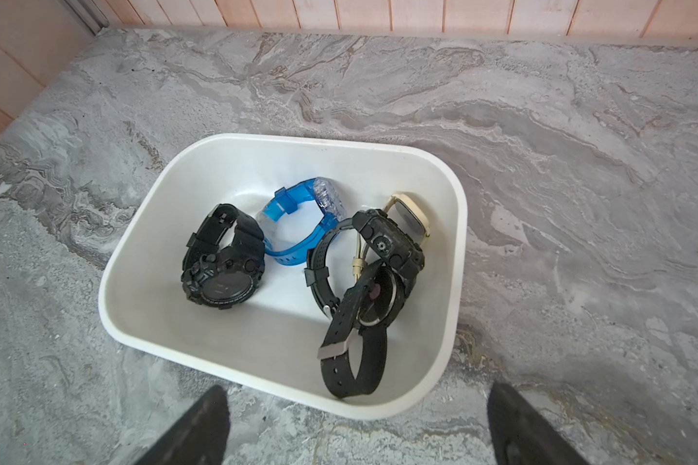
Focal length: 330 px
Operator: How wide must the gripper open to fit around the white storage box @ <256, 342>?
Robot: roughly 16.5 cm
